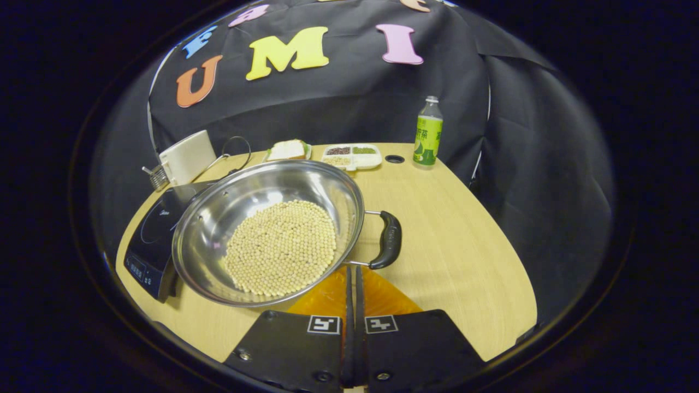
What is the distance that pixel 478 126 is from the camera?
0.597 m

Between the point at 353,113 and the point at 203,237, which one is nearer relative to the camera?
the point at 203,237

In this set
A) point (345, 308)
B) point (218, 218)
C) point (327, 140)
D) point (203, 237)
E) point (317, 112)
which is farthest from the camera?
point (327, 140)

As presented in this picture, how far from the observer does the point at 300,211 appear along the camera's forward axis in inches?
11.00

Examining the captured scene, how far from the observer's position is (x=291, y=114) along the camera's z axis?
60.9 cm

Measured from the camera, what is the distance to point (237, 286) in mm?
163

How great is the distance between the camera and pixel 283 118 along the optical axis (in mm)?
614

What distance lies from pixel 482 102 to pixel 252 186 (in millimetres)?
952

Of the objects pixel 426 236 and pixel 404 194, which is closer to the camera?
pixel 426 236

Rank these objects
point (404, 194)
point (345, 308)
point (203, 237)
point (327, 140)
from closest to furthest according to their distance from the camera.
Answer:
point (345, 308) → point (203, 237) → point (404, 194) → point (327, 140)

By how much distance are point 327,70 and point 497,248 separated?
0.806 metres

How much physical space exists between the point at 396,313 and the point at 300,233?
19.6cm

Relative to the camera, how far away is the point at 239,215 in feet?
0.894

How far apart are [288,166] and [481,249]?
36.6 cm

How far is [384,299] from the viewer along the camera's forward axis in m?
0.092

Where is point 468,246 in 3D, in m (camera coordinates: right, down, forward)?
(0.179, 0.080, 0.218)

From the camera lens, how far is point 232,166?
1.656ft

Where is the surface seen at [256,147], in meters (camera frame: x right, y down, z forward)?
(-0.426, -0.274, 0.675)

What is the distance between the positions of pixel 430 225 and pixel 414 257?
77 mm

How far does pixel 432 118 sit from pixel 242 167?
569mm

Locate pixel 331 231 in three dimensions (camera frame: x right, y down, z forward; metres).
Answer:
(-0.028, 0.048, 0.243)

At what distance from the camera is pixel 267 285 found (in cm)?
17.1
